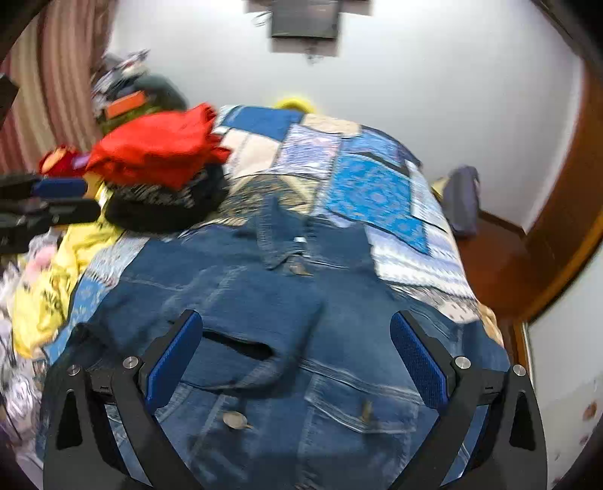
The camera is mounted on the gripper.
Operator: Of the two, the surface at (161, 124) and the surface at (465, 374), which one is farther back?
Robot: The surface at (161, 124)
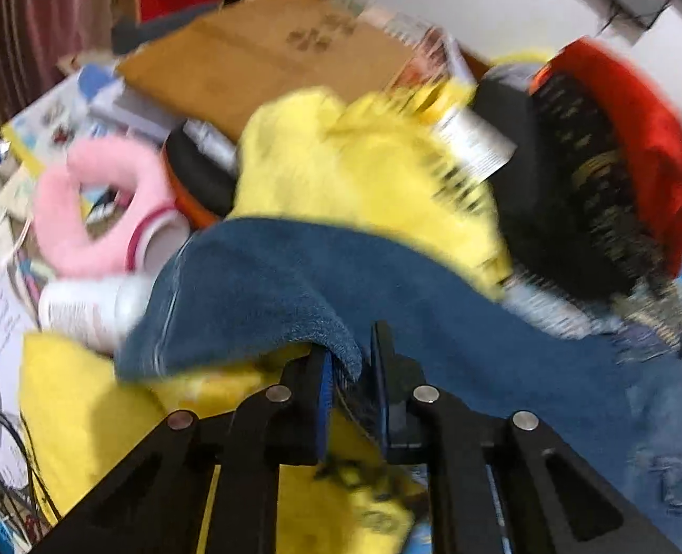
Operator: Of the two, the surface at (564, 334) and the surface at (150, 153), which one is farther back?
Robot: The surface at (150, 153)
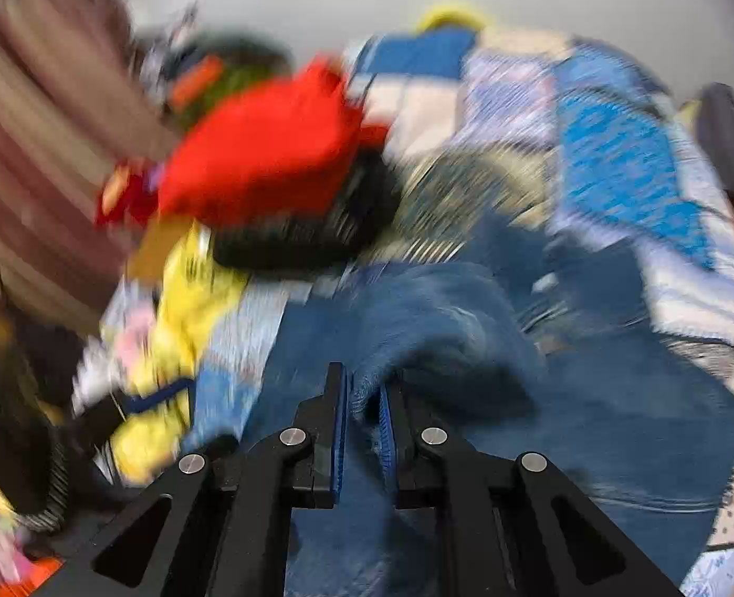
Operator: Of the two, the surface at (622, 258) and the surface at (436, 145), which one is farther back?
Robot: The surface at (436, 145)
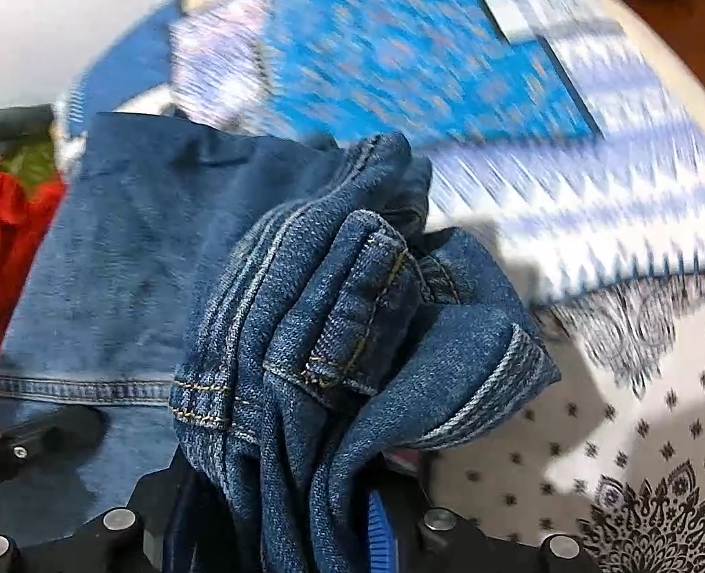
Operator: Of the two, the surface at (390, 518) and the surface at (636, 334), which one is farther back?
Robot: The surface at (636, 334)
